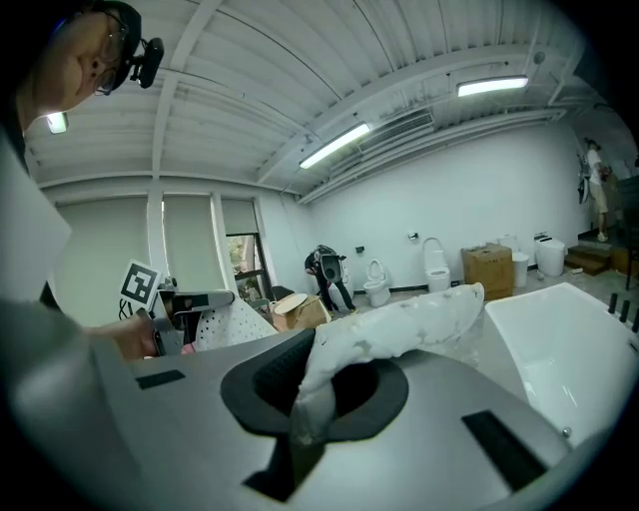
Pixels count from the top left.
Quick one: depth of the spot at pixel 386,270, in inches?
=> 116.7
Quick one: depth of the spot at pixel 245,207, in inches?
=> 115.2
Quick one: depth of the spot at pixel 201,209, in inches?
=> 86.4
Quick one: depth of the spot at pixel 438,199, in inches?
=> 92.1
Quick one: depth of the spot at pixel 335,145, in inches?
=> 77.6
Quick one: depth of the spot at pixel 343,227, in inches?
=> 143.4
